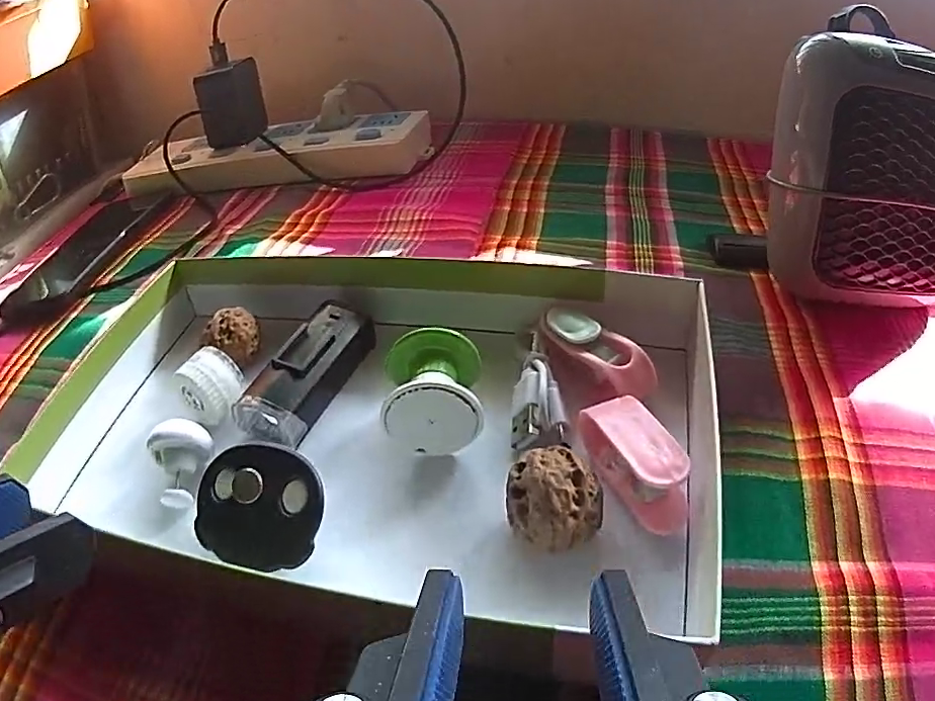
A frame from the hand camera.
### How broad is the walnut at (555, 497)?
28 mm

### Next, the distance between the small heater at (886, 126) and the walnut at (555, 497).
209 mm

### Which is the more distant of the power strip and the small heater?
The power strip

### Along the viewing direction, how far away is the walnut at (555, 497)?
171 mm

